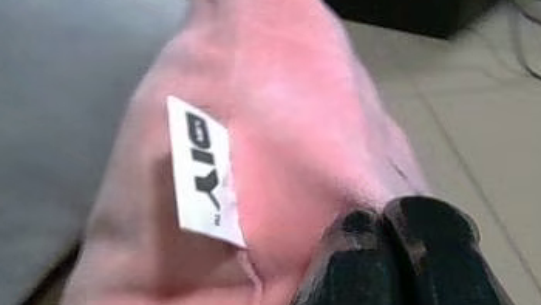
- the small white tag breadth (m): 0.012
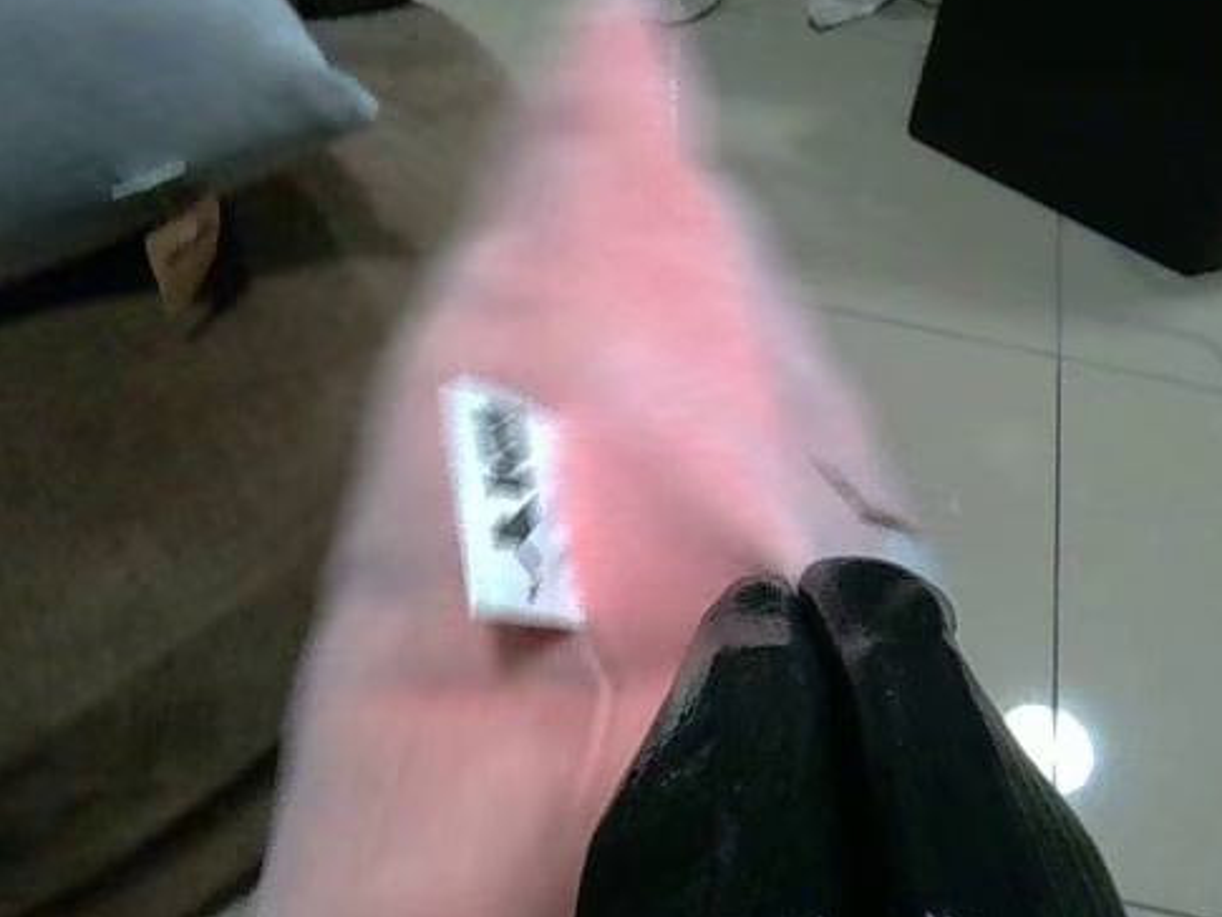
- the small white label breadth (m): 0.014
